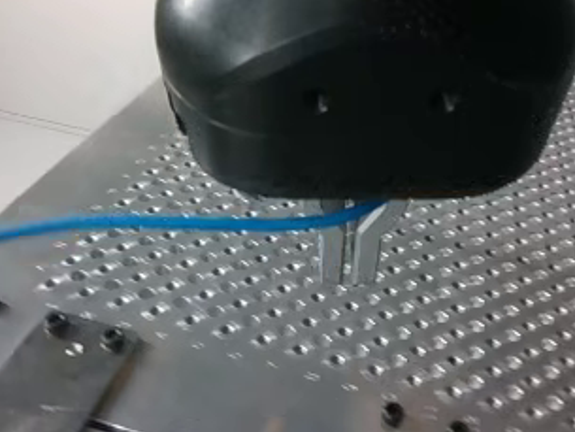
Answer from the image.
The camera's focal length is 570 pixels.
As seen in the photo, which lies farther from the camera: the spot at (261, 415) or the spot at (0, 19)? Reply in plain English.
It's the spot at (0, 19).

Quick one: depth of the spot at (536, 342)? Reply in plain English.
It's roughly 0.31 m from the lens.

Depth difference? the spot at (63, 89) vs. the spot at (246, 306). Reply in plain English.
It's 1.34 m farther away.

